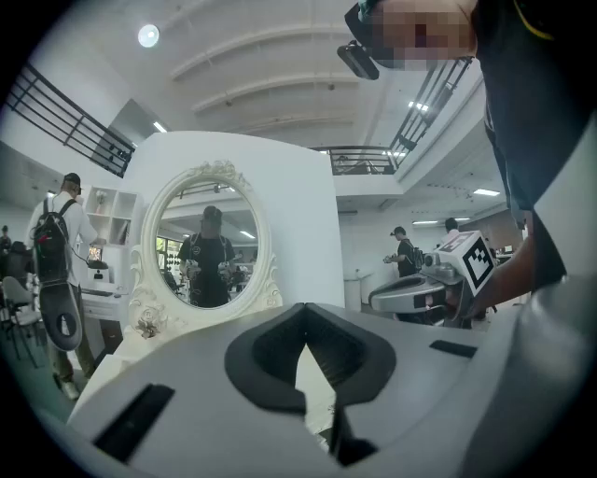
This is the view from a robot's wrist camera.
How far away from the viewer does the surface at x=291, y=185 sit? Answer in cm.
About 106.2 centimeters.

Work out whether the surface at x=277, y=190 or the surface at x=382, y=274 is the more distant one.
The surface at x=382, y=274.

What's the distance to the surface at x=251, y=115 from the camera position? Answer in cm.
About 359.0 centimeters.

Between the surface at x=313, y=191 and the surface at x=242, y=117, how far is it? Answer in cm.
About 477.9 centimeters.

